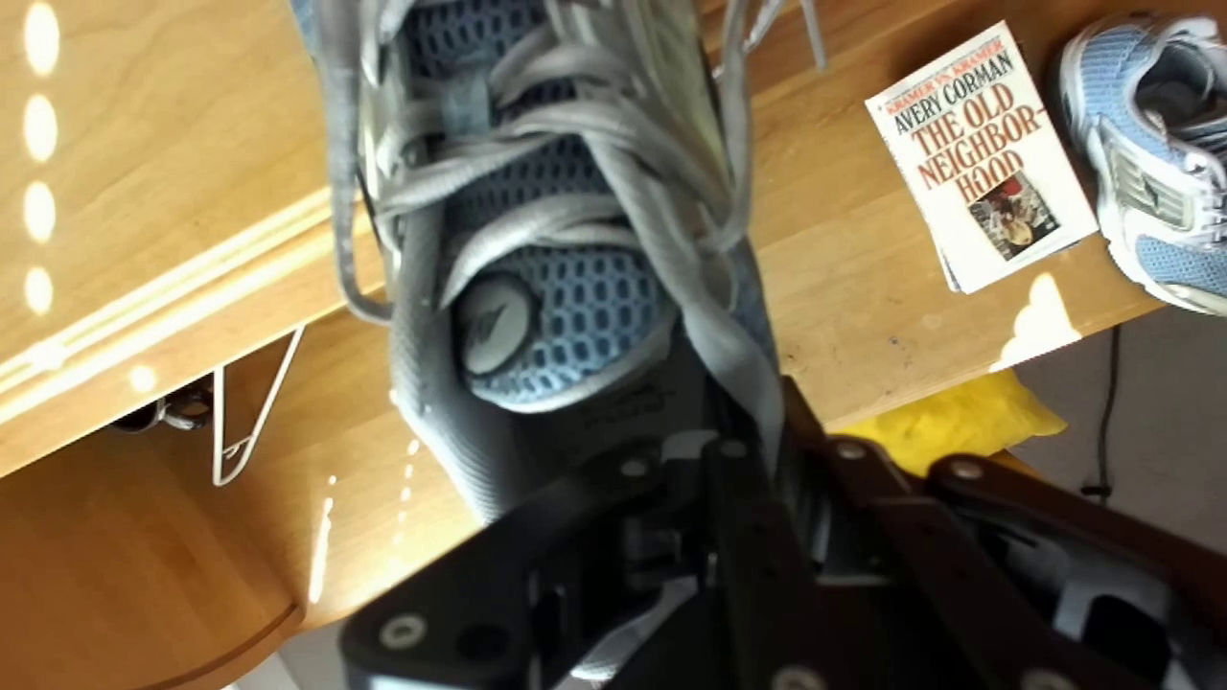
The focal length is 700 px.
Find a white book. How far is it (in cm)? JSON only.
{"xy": [960, 116], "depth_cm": 53.5}
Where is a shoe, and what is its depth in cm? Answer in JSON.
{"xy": [1144, 63], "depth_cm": 46.8}
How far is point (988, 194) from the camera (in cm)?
54.8
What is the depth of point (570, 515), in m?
0.107
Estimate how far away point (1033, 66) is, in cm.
55.5
